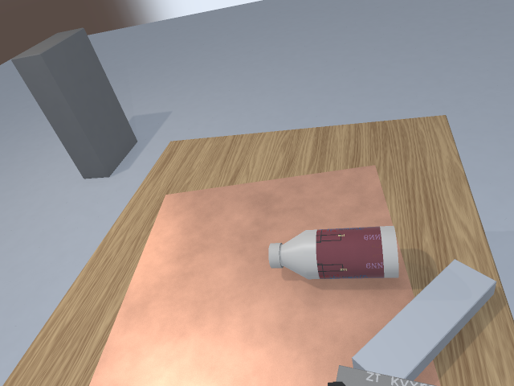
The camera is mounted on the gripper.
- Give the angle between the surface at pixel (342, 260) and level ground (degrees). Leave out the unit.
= 57
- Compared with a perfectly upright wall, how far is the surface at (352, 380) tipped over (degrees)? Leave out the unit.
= 90
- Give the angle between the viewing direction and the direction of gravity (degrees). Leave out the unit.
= 53
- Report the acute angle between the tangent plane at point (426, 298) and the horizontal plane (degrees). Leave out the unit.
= 0
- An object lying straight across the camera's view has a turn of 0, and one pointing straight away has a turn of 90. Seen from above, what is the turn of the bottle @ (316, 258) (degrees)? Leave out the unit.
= 9
